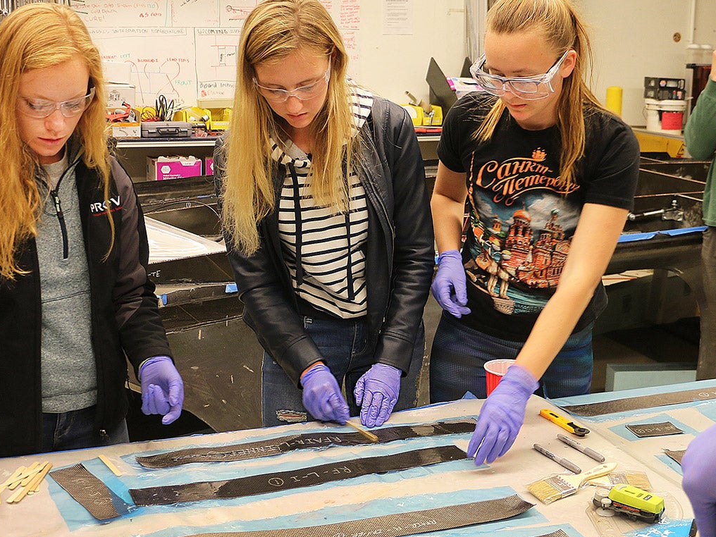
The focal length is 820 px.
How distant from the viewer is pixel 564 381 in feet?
5.84

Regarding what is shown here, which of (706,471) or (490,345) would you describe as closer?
(706,471)

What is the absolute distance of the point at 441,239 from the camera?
1.93 m

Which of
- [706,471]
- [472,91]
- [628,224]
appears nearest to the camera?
[706,471]

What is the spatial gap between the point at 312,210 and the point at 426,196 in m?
0.26

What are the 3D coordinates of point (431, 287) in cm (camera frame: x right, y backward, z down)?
(16, -178, 4)

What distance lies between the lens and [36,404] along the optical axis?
57.8 inches

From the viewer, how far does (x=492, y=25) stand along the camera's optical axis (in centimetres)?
158

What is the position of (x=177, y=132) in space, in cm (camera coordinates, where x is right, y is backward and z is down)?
(-105, -473, -79)

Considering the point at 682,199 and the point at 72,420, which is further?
the point at 682,199

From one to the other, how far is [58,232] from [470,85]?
3.12 m

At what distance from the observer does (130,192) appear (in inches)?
62.4

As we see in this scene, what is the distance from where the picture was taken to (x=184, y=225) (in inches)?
123

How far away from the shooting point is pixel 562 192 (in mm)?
1630

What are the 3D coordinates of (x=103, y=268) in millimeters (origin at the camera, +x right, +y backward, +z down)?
(-470, -1509, 1)

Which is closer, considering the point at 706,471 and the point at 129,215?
the point at 706,471

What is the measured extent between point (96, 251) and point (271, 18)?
53cm

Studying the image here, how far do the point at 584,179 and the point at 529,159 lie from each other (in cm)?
12

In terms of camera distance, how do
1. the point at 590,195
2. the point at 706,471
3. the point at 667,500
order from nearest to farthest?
the point at 706,471, the point at 667,500, the point at 590,195

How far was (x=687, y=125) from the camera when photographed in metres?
3.03

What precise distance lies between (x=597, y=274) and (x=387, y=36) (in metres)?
4.42

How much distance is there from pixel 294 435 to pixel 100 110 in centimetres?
71

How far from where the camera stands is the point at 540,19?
1.53 meters
